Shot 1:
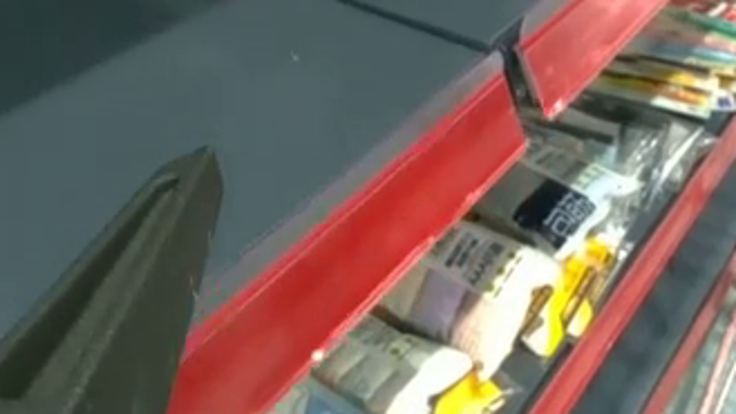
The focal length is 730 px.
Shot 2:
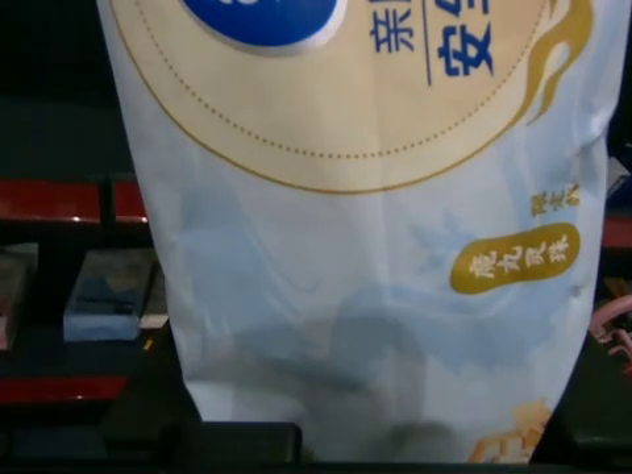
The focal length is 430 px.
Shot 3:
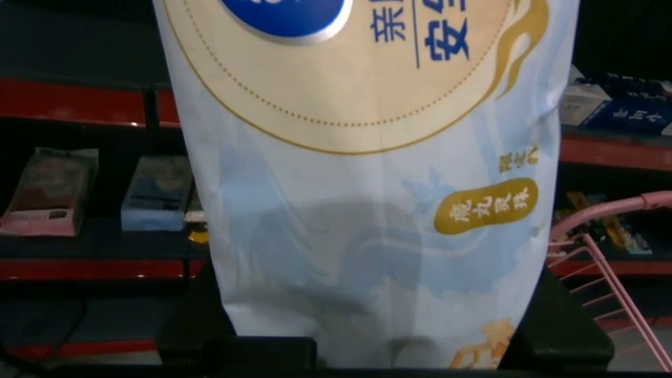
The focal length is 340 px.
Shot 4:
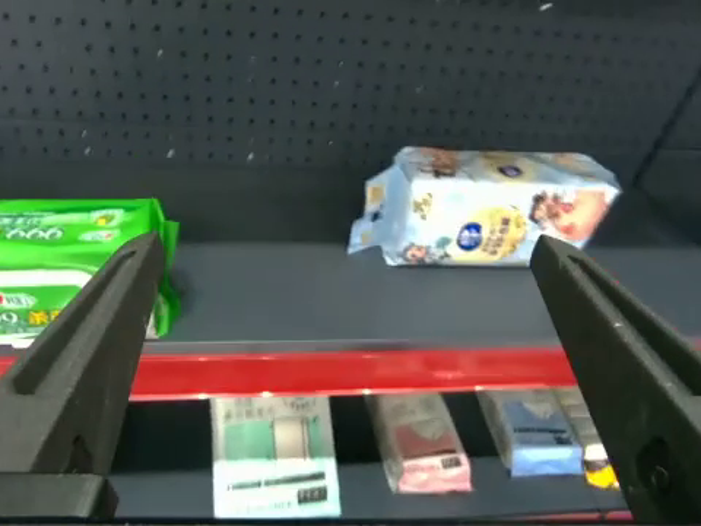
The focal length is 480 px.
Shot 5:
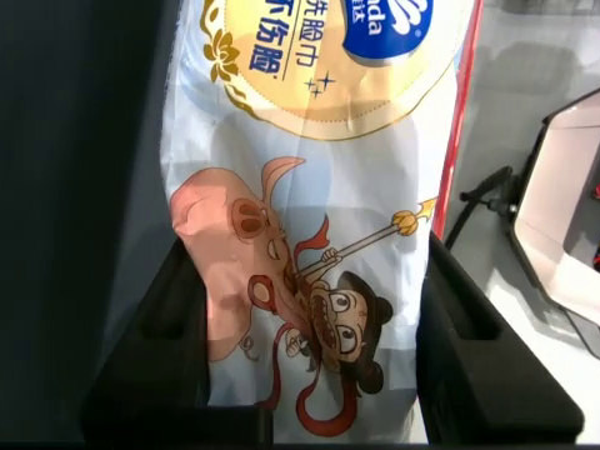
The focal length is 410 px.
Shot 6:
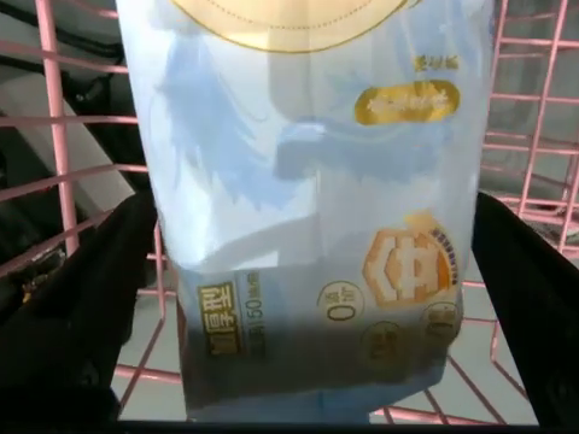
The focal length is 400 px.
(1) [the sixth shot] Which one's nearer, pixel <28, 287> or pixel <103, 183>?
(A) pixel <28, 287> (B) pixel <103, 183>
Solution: B
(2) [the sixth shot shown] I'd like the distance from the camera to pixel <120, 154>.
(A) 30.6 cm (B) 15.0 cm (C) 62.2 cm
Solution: C
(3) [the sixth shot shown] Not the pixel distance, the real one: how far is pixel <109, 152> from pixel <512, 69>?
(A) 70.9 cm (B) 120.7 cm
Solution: A
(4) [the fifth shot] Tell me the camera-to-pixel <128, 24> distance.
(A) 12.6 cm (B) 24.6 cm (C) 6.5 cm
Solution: B
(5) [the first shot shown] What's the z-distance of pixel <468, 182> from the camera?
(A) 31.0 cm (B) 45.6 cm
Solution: A
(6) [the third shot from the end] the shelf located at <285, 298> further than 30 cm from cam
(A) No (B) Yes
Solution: B
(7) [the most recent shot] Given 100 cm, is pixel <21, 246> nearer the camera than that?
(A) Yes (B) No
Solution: A
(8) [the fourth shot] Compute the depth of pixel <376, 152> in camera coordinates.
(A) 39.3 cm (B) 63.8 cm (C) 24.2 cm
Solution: B
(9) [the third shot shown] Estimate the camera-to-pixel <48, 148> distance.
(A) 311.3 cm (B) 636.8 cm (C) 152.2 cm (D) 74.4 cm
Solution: D
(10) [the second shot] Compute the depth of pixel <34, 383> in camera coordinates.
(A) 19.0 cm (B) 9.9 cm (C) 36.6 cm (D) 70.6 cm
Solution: D
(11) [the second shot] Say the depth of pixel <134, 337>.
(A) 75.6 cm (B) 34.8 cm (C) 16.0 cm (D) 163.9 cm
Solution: A
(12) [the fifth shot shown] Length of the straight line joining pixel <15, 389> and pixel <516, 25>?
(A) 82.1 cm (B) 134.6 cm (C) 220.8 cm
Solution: B
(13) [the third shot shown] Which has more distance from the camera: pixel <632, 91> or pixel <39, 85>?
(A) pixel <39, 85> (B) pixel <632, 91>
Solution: B
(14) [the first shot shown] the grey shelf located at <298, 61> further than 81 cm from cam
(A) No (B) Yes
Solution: A
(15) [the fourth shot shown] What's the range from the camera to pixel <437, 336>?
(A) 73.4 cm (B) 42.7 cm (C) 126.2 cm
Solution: B
